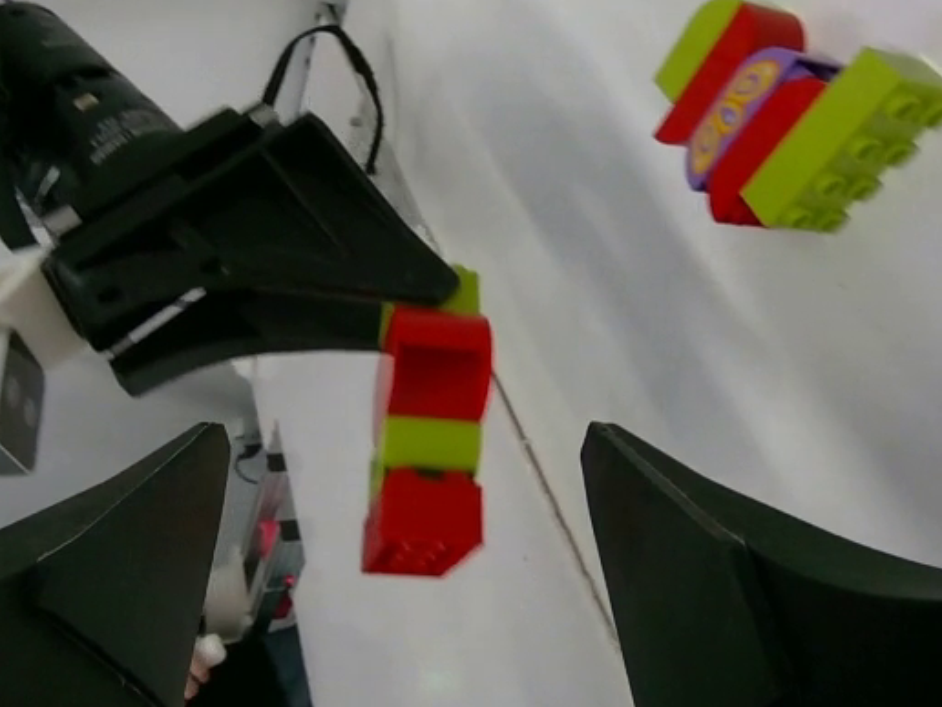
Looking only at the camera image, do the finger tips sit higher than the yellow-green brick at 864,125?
No.
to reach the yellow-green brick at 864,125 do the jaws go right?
Yes.
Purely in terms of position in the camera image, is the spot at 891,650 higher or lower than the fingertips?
Lower.
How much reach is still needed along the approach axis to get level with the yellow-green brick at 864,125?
0.122 m.
